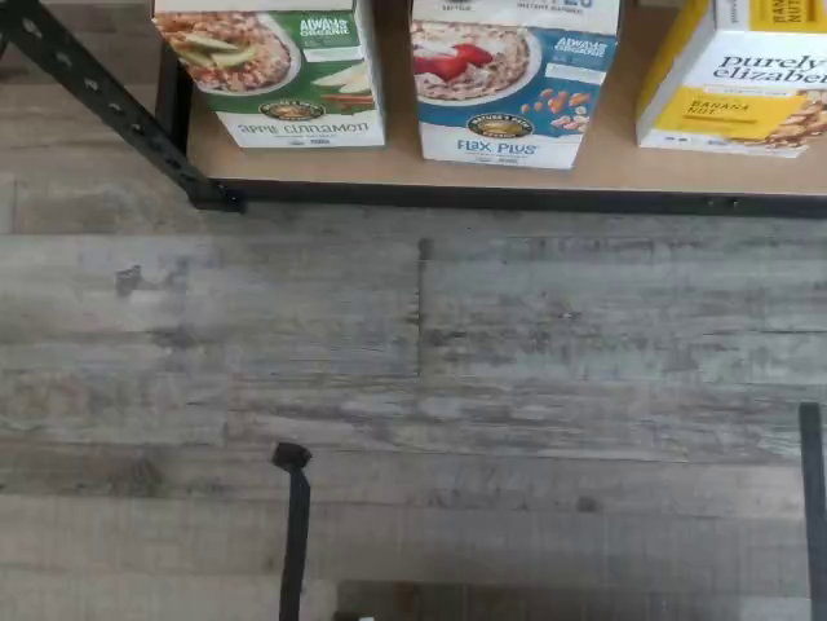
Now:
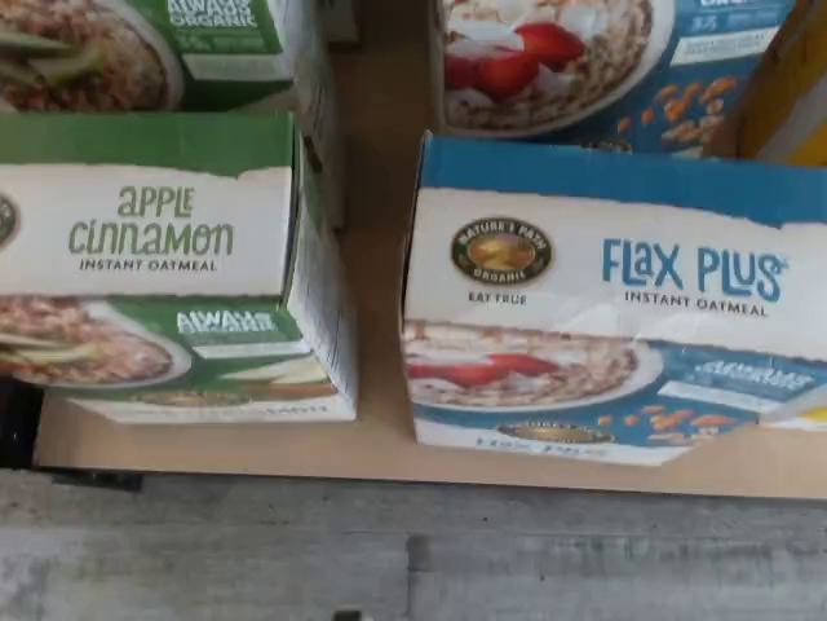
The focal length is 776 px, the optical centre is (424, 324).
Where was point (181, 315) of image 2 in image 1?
[303, 21]
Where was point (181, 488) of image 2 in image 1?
[270, 211]
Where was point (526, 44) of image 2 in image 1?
out of view
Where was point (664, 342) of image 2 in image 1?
[536, 28]
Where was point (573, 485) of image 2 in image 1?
[520, 186]
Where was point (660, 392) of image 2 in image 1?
[546, 75]
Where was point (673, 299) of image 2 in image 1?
[540, 6]
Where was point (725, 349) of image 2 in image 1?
[564, 30]
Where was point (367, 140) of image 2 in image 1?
out of view
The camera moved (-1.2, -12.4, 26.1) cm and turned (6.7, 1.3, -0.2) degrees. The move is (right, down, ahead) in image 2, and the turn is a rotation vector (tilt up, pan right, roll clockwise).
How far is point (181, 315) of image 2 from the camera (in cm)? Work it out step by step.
Match in image 1: (303, 21)
Lens distortion: small
With the camera's turn undone = (303, 21) rotated by (-6.7, -1.3, 0.2) degrees = (291, 120)
Shift in y = 120 − 315 = -195 px
Pixels from centre = 120 − 324 = -204 px
Depth = (focal length × move down − pixels from centre × move ahead) / shift = (776 × (-12.4) − (-204) × 26.1) / (-195) = (-9622.4 − (-5324.4)) / (-195) = -4298 / (-195) = 22.0 cm
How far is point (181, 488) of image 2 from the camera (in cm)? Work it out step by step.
Match in image 1: (270, 211)
Lens distortion: small
With the camera's turn undone = (270, 211) rotated by (-6.7, -1.3, 0.2) degrees = (253, 302)
Shift in y = 302 − 488 = -186 px
Pixels from centre = 302 − 324 = -22 px
Depth = (focal length × move down − pixels from centre × move ahead) / shift = (776 × (-12.4) − (-22) × 26.1) / (-186) = (-9622.4 − (-574.2)) / (-186) = -9048.2 / (-186) = 48.6 cm
